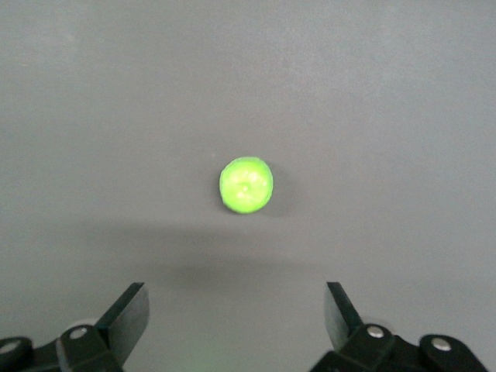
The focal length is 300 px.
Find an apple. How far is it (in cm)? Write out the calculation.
Pixel: (246, 186)
Edges: (246, 156), (246, 213)
Apparent size = 213 − 156 = 57 px
Real size ≈ 7.3 cm
Depth = focal length × real size / apparent size = 300 × 7.3 / 57 = 38.4 cm
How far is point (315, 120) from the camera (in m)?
0.423
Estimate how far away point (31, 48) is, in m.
0.414
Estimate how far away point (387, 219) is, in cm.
44.4
